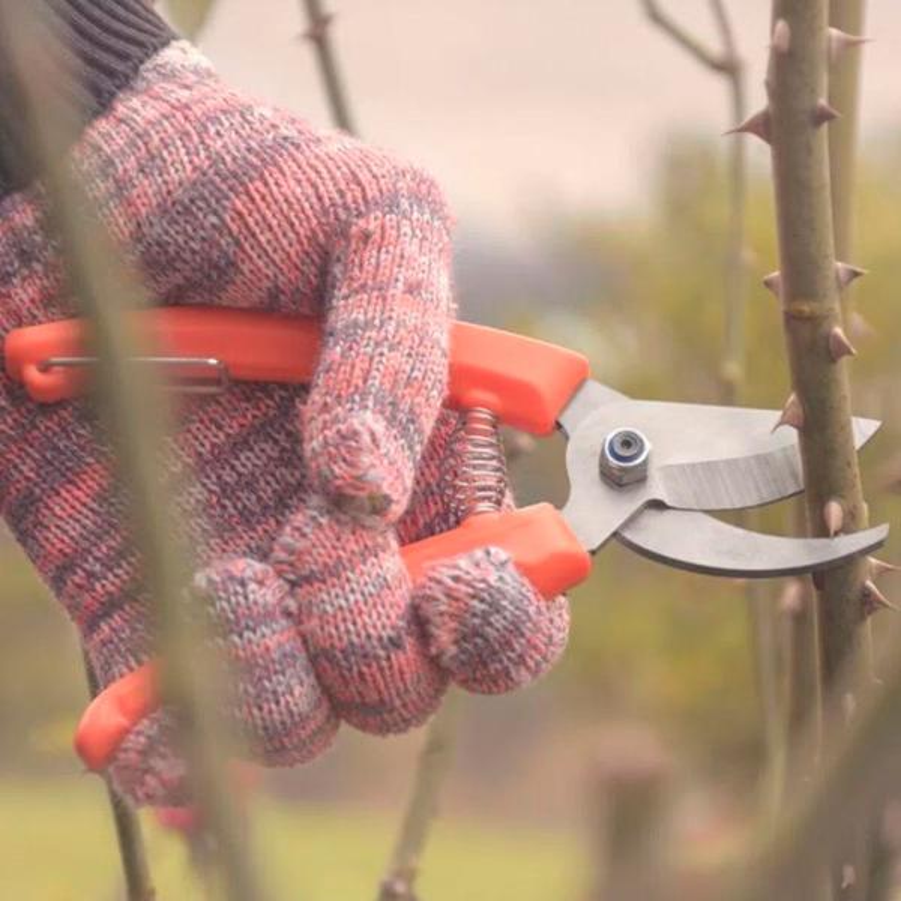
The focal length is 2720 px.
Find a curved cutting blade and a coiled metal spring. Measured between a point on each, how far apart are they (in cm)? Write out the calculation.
Curved cutting blade: at (685, 452), depth: about 63.6 cm
Coiled metal spring: at (481, 466), depth: about 61.1 cm
Gap across the image: about 4.8 cm
Depth gap = 63.6 - 61.1 = 2.5 cm
Straight-line distance = sqrt(gap across the image^2 + depth gap^2) = sqrt(4.8^2 + 2.5^2) = 5.4 cm
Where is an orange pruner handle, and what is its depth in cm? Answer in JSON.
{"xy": [481, 530], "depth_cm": 59.5}
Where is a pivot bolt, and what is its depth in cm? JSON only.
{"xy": [625, 457], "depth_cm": 62.8}
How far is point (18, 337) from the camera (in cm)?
59.5
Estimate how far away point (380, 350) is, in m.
0.573
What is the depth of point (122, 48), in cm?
60.7
